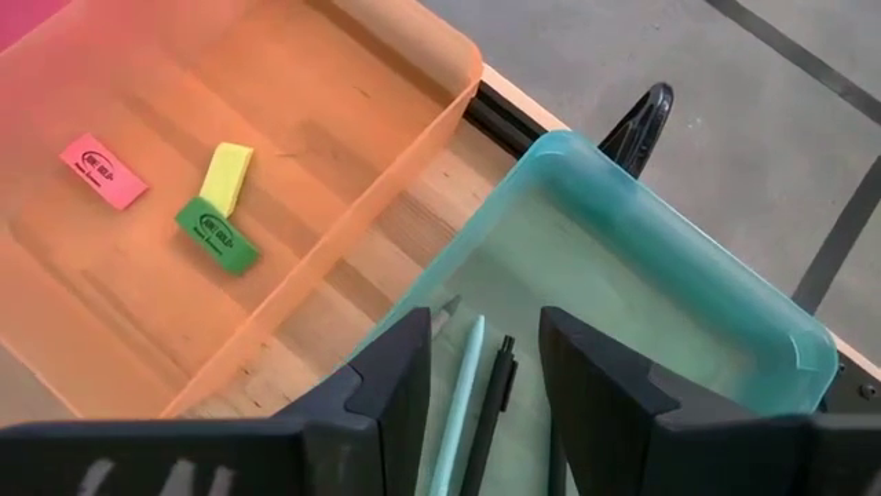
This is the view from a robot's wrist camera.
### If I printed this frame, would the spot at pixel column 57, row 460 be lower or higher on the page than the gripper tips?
lower

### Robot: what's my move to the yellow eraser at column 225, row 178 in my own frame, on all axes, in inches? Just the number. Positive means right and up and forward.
-5.9, 0.0, 6.8

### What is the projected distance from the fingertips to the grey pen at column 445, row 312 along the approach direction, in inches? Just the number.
5.8

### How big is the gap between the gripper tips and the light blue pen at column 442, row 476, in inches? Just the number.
7.0

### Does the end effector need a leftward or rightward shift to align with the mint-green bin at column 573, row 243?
right

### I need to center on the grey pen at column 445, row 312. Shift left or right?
left

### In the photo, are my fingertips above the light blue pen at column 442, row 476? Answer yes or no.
yes

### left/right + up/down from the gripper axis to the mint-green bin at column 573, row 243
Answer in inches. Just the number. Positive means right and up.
2.7, -1.7

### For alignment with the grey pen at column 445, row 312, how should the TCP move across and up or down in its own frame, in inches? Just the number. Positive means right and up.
-0.5, -3.0

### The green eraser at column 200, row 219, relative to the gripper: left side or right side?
left

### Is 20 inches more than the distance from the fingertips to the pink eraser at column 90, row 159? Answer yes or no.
yes

